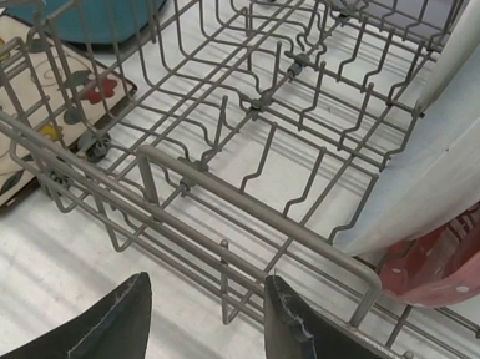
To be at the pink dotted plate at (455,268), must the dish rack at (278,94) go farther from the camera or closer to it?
closer
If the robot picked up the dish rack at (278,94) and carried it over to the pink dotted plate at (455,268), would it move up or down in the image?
down
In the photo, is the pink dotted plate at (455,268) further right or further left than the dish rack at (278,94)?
right
